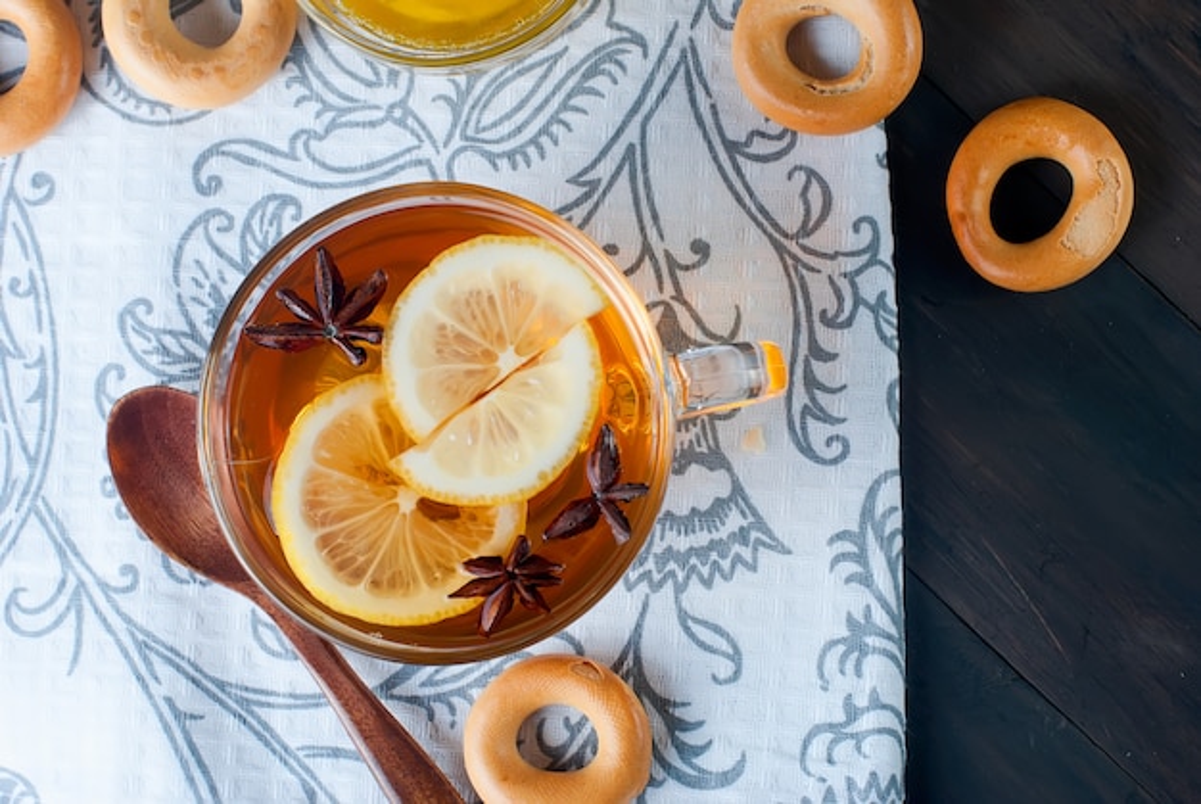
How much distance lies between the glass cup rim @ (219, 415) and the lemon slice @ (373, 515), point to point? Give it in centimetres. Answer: 4.1 cm
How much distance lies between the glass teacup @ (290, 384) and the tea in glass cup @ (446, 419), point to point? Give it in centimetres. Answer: 4.1 cm
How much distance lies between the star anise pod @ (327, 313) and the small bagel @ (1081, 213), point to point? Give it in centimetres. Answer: 18.1 cm
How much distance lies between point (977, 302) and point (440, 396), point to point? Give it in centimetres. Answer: 14.7 cm
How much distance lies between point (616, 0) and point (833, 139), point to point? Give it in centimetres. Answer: 5.9 cm
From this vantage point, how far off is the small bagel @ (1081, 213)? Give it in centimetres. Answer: 44.9 cm
